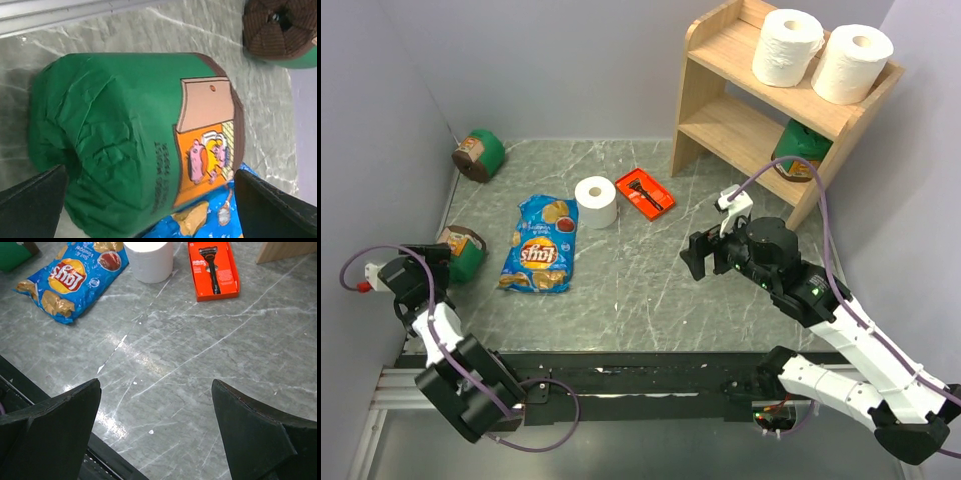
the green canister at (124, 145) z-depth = 5 inches.
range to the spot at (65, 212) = 9 inches.
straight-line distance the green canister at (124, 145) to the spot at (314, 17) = 13 inches.
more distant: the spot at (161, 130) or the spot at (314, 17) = The spot at (314, 17).
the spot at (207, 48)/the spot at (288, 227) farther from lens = The spot at (207, 48).
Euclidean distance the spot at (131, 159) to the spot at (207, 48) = 11 inches.
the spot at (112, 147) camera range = 6 inches.
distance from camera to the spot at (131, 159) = 5 inches.
